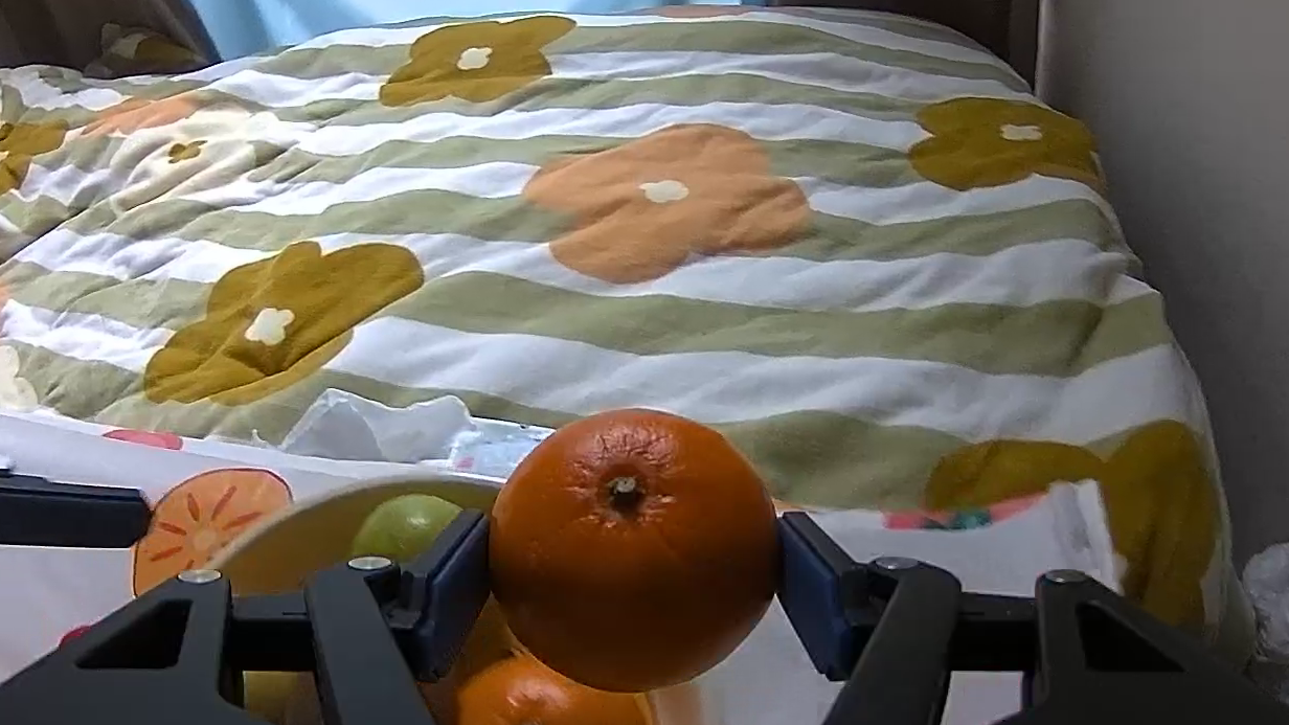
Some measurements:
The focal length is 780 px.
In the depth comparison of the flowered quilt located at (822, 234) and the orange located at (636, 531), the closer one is the orange.
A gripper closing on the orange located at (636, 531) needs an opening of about 2 inches.
